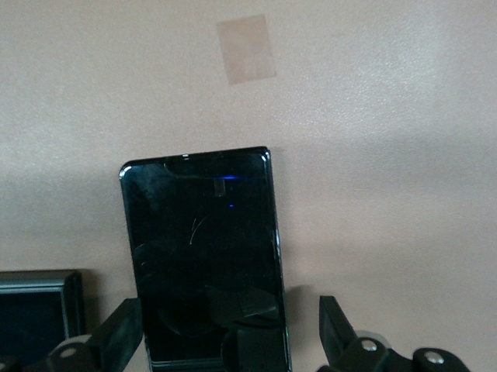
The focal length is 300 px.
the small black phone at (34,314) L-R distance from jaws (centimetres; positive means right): -9.1
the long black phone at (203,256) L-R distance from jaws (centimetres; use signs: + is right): -1.2
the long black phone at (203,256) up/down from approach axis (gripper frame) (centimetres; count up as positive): 3.3
